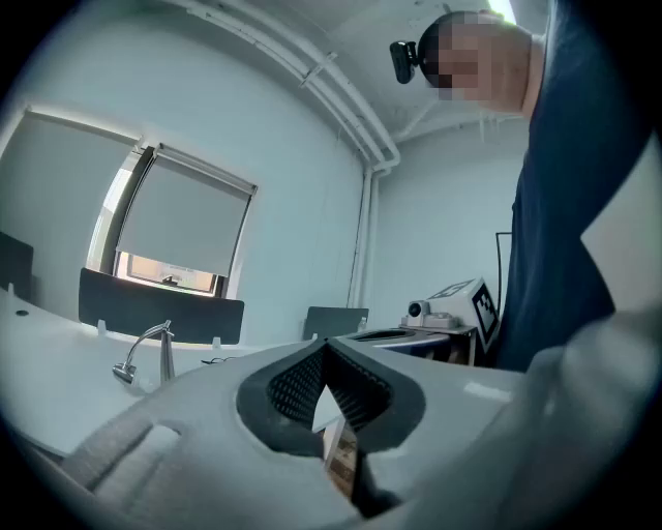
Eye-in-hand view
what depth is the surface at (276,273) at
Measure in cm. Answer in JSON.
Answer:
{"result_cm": 99.0}
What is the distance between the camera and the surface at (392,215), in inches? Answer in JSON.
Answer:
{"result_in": 69.2}
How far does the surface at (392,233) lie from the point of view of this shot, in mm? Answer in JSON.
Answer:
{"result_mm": 1714}
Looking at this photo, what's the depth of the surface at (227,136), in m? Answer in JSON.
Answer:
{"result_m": 0.742}
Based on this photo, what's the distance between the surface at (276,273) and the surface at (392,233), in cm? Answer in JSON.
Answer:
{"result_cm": 136.0}
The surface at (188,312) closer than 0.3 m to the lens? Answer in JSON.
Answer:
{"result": false}
